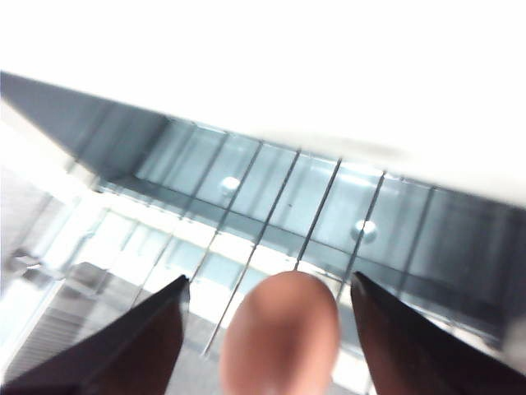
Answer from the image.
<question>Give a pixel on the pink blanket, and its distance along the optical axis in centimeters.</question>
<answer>No pink blanket in view, so I can't say.</answer>
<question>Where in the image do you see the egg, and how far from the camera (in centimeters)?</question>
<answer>(281, 333), 13.0 cm</answer>
